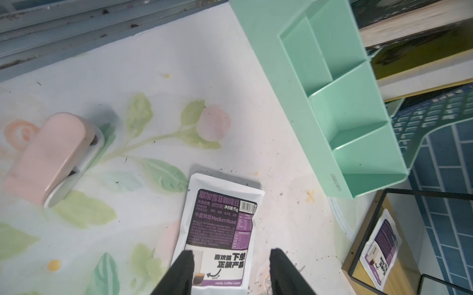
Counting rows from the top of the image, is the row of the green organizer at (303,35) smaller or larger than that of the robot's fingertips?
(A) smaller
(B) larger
(A) smaller
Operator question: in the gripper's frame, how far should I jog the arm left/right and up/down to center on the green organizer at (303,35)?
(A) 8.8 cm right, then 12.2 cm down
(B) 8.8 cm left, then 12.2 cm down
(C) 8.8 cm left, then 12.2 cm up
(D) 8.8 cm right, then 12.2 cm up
(D) 8.8 cm right, then 12.2 cm up
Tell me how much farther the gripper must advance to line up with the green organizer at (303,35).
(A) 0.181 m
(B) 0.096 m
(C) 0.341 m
(A) 0.181 m
